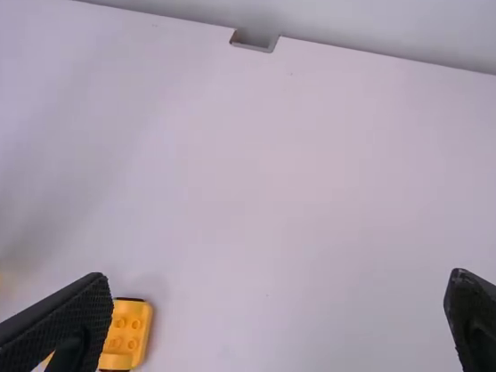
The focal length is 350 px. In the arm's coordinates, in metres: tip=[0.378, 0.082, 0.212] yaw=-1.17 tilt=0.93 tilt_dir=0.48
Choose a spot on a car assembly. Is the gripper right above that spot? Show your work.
Car assembly: at (129, 329)
Where the gripper would land: (311, 326)
Error right in the image ≈ -0.162 m
Error up in the image ≈ -0.001 m
Image right, in the arm's axes = (cos(yaw), sin(yaw)) = (cos(-1.17), sin(-1.17)) = (0.390, -0.921)
Image up, in the arm's axes = (-sin(yaw), cos(yaw)) = (0.921, 0.390)
Move = error right × image right + error up × image up = -0.162 × (0.390, -0.921) + (-0.001) × (0.921, 0.390) = (-0.064, 0.149) m
New position = tip + move = (0.378, 0.082) + (-0.064, 0.149) = (0.314, 0.231) m
Length of the move = √((-0.064)² + 0.149²) = 0.162 m
Lined up (within 0.02 m)? 0.162 ≥ 0.02, so no
